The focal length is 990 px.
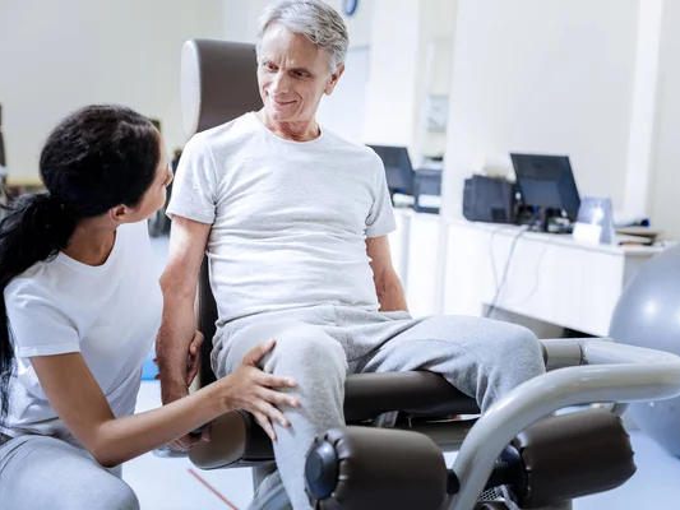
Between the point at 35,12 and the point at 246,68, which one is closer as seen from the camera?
the point at 246,68

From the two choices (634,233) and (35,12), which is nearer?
(634,233)

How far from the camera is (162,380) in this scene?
5.59ft

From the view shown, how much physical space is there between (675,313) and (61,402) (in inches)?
84.2

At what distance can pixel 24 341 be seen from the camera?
1.41m

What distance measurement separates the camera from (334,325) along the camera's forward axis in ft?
5.72

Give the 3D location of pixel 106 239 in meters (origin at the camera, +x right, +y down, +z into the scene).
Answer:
(-0.37, -0.03, 1.56)

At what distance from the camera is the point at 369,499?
1.21 m

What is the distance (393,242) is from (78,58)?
18.9ft

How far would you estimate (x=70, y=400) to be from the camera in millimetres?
1415

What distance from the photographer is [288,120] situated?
74.2 inches

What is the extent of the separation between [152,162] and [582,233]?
8.72 feet

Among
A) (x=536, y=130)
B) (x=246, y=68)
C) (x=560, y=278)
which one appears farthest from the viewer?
(x=536, y=130)

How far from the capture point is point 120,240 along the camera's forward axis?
5.27 ft

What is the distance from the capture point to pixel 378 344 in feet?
5.64

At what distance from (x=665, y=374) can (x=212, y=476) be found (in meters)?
1.69

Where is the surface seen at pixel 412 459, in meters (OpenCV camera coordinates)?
(0.09, 0.26, 1.23)

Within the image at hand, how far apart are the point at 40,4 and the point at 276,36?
8.30 metres

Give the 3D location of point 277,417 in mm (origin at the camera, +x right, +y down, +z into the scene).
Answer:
(-88, 230, 1395)

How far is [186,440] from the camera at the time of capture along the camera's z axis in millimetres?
1558

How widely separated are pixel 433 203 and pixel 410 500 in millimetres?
3549

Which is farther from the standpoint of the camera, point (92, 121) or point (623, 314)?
point (623, 314)

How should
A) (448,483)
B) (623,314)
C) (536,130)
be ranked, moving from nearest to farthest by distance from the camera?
(448,483) < (623,314) < (536,130)
